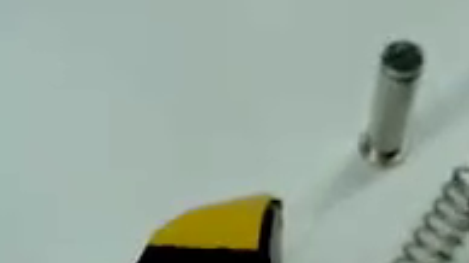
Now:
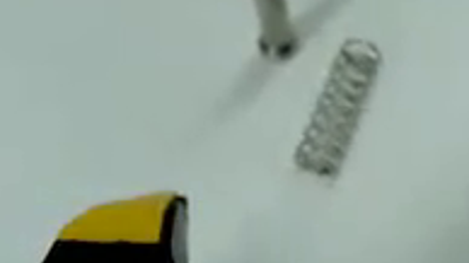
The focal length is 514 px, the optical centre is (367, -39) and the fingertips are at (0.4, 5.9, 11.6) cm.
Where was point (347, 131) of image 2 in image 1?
out of view
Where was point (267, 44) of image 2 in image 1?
[370, 146]
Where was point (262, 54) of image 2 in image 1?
[362, 154]
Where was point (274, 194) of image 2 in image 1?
out of view
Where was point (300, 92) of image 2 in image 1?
[399, 211]
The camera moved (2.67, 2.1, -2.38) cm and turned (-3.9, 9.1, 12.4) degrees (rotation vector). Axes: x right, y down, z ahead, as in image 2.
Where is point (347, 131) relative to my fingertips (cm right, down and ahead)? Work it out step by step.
In image 1: out of view, so can't triangulate
Depth ≈ 17.8 cm
Right of the camera ≈ -0.7 cm
Down from the camera ≈ 6.1 cm
Offset = (right, down, depth) − fingertips = (-0.7, 6.1, 17.8) − (0.4, 5.9, 11.6) = (-1.1, 0.2, 6.2) cm
If I closed now, would that point be between the fingertips? no
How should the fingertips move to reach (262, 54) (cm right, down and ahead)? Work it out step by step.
In image 1: (362, 154)
Lens distortion: too large to triangulate
Depth ≈ 19.8 cm
Right of the camera = (x − centre x) × depth ÷ focal length = (262 − 367) × 19.8 ÷ 514 = -4.0 cm
Down from the camera = (y − centre y) × depth ÷ focal length = (54 − (-39)) × 19.8 ÷ 514 = 3.6 cm
Offset = (right, down, depth) − fingertips = (-4.0, 3.6, 19.8) − (0.4, 5.9, 11.6) = (-4.4, -2.3, 8.2) cm
If I closed now, would that point be between the fingertips? no
